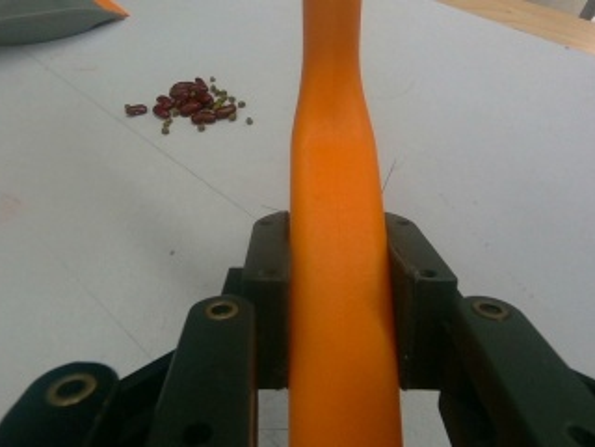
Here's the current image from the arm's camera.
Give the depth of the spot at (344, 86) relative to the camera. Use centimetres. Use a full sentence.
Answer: The spot at (344, 86) lies at roughly 11.2 centimetres from the camera.
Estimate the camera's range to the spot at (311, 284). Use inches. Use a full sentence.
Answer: Along the camera's viewing axis, the spot at (311, 284) is 3.3 inches out.
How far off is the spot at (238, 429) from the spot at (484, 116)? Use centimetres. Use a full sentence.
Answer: The vector from the spot at (484, 116) to the spot at (238, 429) has a length of 29.9 centimetres.
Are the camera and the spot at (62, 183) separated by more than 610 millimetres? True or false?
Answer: false
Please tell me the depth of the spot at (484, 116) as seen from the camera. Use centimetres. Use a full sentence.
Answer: In this image, the depth of the spot at (484, 116) is roughly 29.1 centimetres.
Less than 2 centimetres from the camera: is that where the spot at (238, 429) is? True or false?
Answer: false
